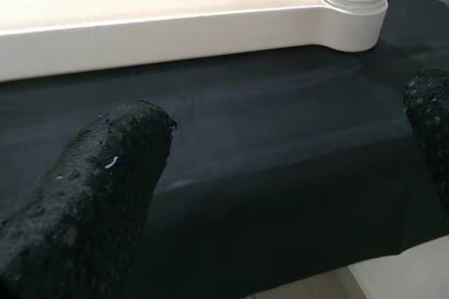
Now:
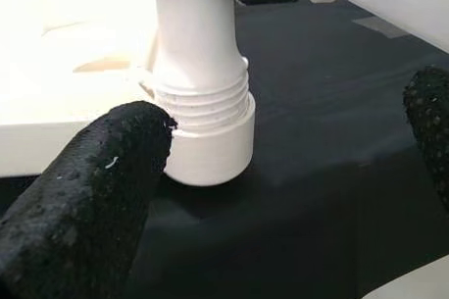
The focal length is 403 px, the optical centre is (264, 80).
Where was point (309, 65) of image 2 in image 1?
hidden
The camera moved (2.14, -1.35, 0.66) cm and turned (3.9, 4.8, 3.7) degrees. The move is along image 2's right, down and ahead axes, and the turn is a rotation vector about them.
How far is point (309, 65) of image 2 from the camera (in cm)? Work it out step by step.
Match in image 1: hidden, so can't triangulate
Estimated depth ~ 37.5 cm
